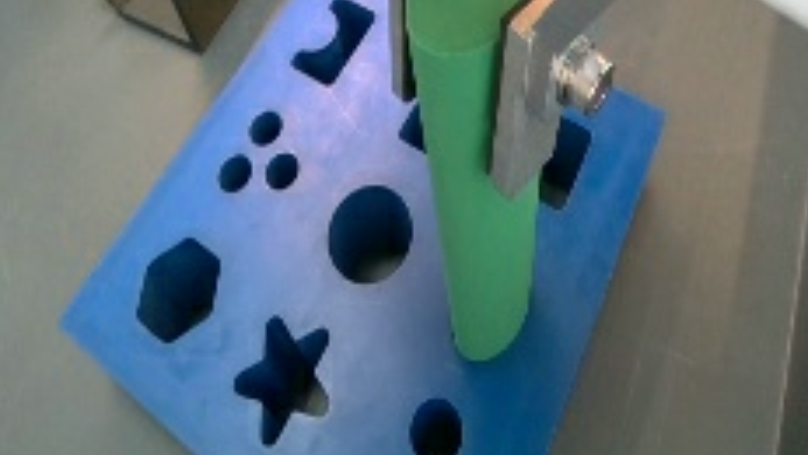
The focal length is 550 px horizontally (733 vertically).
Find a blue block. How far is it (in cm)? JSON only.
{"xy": [348, 414], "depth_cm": 24.0}
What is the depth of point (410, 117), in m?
0.306
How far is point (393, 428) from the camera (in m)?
0.236
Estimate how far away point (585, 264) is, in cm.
25.9
